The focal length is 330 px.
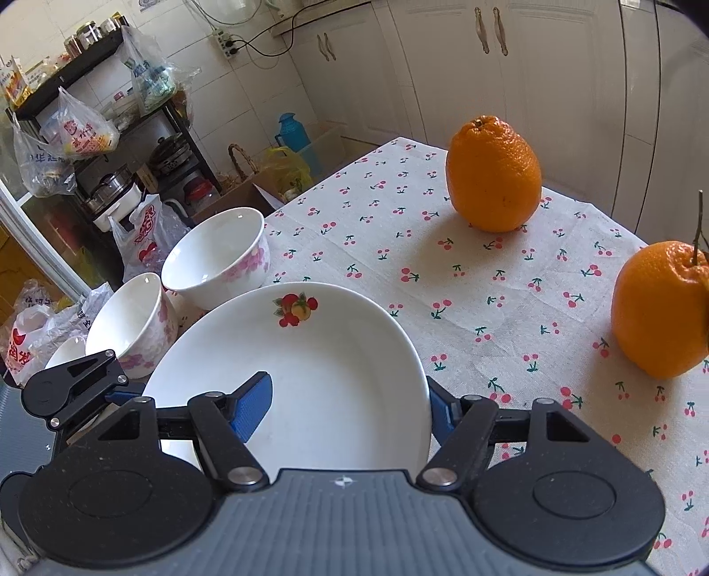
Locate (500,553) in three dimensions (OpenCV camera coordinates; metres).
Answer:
(0.024, 0.038, 0.036)

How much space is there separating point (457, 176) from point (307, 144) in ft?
5.023

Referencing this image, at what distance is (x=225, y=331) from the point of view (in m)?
0.192

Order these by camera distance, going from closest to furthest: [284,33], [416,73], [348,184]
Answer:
[348,184], [416,73], [284,33]

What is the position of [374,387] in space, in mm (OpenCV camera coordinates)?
(14, 38, 149)

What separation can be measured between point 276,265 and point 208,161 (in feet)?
5.061

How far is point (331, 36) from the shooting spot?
3.515ft

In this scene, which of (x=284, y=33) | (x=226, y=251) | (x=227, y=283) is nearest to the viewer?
(x=227, y=283)

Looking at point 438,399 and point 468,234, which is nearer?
point 438,399

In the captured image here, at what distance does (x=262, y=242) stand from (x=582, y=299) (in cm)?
25.8

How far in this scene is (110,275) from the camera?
120.8 centimetres

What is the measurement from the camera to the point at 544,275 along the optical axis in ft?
0.690

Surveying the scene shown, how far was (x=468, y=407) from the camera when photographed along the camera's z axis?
0.316ft

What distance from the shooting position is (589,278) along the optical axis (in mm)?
197

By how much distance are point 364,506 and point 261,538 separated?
0.060 feet

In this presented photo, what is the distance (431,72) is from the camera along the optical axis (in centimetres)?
87.1

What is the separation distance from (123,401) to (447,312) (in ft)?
0.777

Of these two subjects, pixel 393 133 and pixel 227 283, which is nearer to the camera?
pixel 227 283

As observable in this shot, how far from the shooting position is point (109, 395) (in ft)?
0.590

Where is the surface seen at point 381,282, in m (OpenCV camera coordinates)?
(0.029, -0.017, 0.261)

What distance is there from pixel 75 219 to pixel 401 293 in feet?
5.129

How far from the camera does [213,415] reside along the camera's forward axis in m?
0.080

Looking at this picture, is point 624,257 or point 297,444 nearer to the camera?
point 297,444
